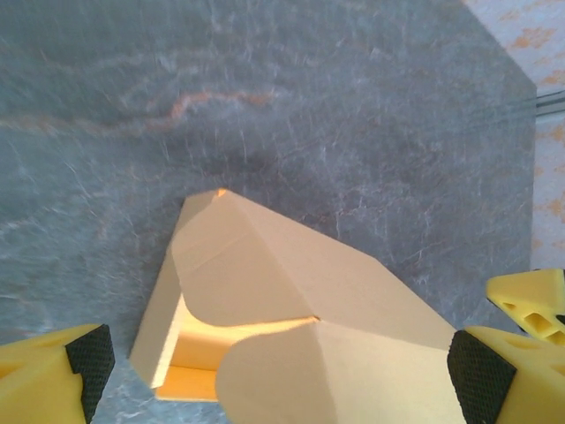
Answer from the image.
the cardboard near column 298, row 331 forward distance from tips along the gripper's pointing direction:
0.9 cm
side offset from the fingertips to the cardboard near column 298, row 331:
0.5 cm to the right
